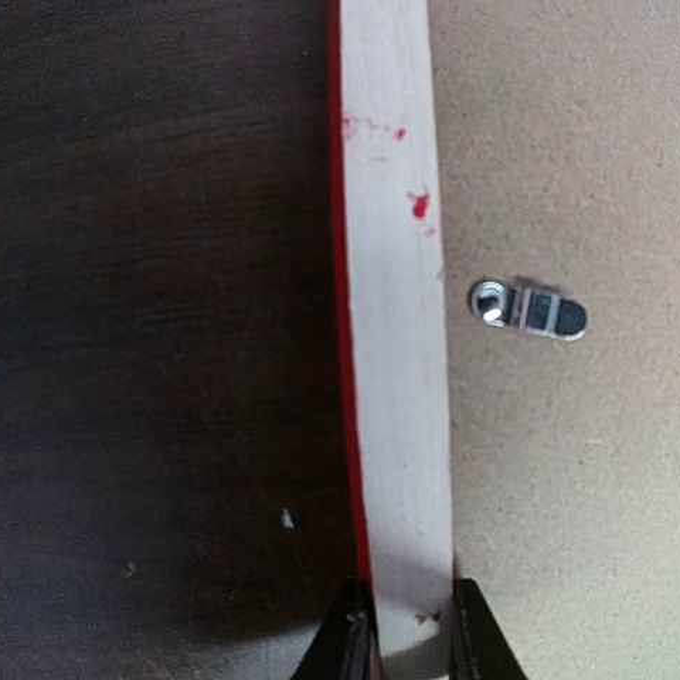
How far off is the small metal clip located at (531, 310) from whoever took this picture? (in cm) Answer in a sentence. Seen from the camera, the small metal clip located at (531, 310) lies at a depth of 9.4 cm.
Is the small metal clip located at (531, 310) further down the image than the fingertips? No.
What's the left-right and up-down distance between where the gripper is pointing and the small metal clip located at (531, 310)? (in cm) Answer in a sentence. Lining the jaws up with the small metal clip located at (531, 310) requires a translation of 2.5 cm to the right and 5.6 cm up.
